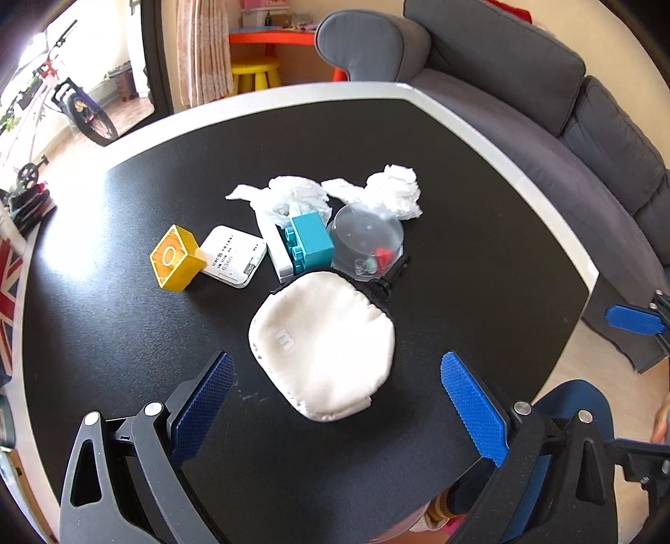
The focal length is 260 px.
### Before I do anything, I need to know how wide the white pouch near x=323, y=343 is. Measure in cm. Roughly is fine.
Probably around 8 centimetres.

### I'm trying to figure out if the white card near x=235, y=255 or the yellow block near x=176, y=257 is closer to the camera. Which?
The yellow block.

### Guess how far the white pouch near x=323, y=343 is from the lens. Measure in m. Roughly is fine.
It's about 0.14 metres away.

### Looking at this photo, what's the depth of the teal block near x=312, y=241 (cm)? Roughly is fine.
Around 15 centimetres.

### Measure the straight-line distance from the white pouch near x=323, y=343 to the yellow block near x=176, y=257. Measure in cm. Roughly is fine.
The distance is about 11 centimetres.

